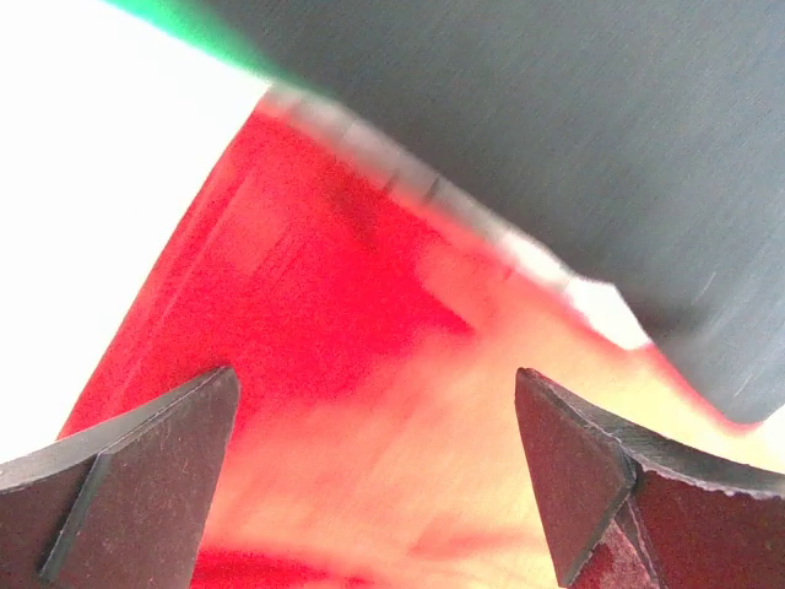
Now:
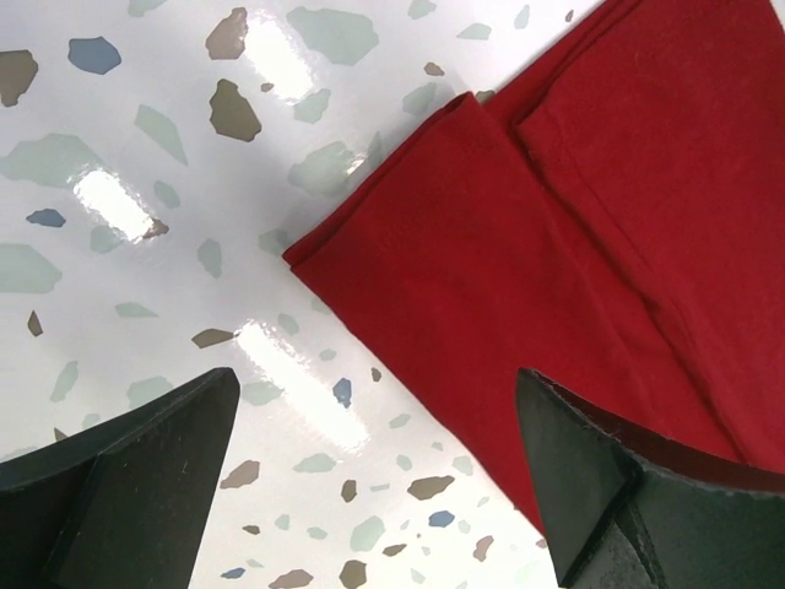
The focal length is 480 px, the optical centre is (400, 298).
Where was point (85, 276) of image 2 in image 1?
out of view
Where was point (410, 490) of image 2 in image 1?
out of view
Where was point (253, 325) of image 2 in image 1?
out of view
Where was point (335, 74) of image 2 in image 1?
out of view
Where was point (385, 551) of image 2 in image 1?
out of view
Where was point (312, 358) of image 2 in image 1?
out of view
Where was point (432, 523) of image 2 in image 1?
out of view
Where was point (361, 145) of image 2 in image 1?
out of view
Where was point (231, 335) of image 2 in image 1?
out of view
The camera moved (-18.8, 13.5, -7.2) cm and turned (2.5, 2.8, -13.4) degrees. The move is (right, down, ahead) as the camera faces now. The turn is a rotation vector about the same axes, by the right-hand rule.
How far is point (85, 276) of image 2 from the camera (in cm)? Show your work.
In image 1: out of view, so can't triangulate
Depth by eye ≈ 18.4 cm
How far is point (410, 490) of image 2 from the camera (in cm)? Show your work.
In image 1: out of view, so can't triangulate
Depth by eye ≈ 25.9 cm
